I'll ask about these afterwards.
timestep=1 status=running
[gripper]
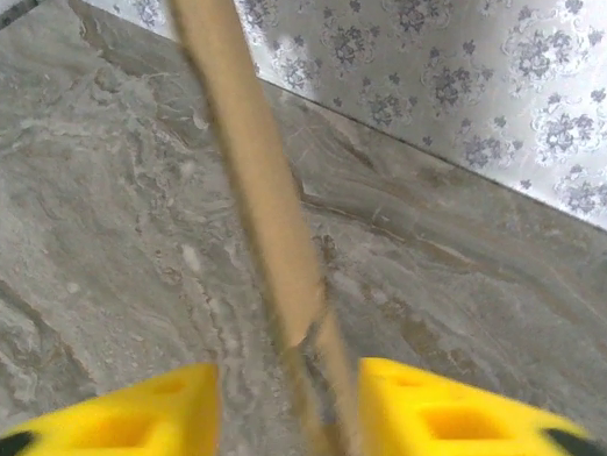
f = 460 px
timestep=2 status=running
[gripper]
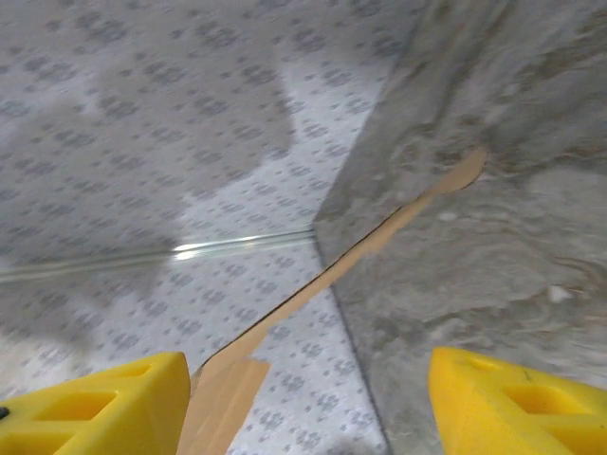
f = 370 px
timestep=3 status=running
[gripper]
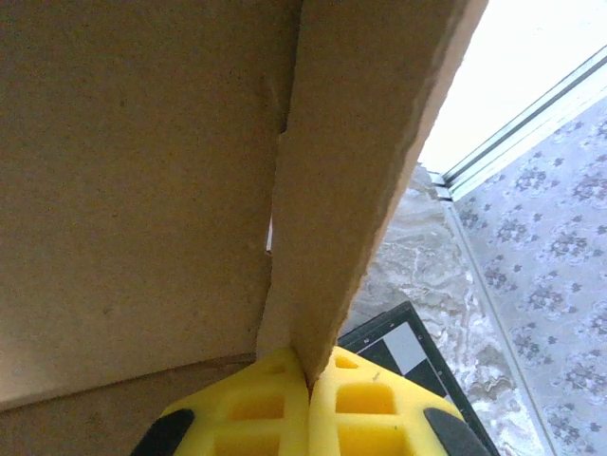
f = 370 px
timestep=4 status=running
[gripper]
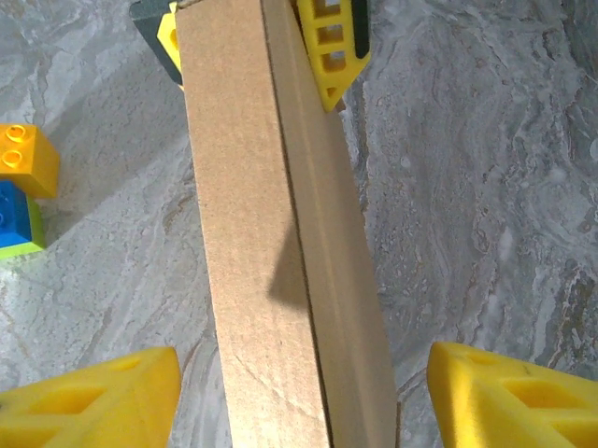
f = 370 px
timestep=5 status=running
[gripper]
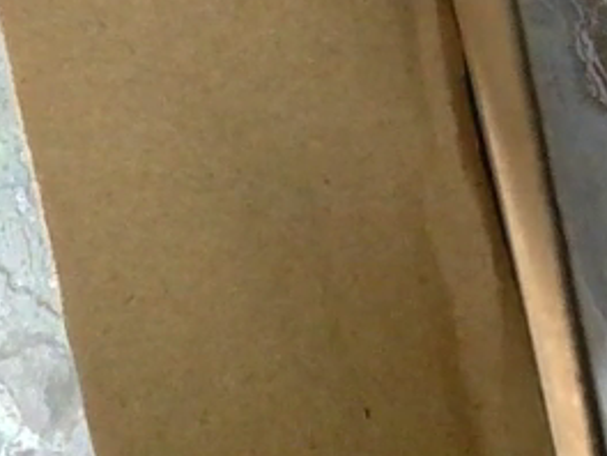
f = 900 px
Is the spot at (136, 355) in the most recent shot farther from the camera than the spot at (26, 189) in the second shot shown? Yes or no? No.
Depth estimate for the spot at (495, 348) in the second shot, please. Approx. 488 mm.
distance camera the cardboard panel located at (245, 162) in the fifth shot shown Approx. 75 mm.
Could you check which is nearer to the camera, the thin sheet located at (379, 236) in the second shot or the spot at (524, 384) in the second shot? The spot at (524, 384) in the second shot.
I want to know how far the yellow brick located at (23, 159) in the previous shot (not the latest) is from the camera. Approx. 205 mm.
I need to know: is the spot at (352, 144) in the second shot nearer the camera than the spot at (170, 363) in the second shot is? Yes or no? No.
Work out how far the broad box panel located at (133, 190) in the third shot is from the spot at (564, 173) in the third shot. Approx. 624 mm.
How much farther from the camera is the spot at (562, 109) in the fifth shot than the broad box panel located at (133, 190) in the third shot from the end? 98 mm.
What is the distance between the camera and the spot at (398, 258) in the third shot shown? Approx. 495 mm.
